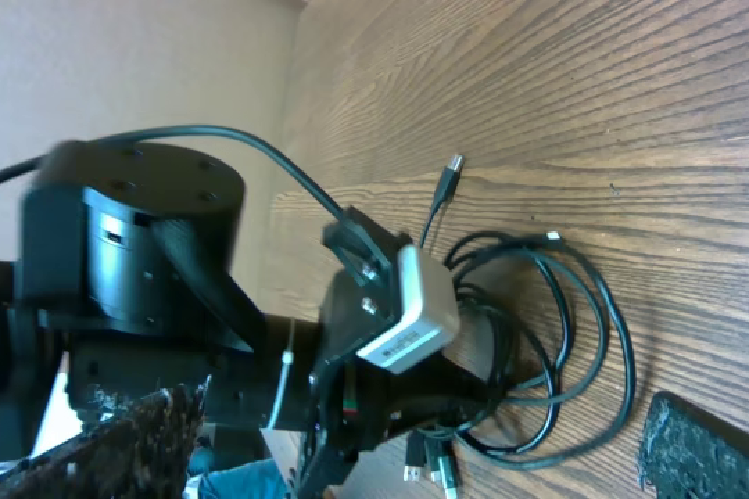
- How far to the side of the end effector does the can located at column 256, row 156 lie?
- I can't spot any can.
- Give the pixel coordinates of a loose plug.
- column 451, row 165
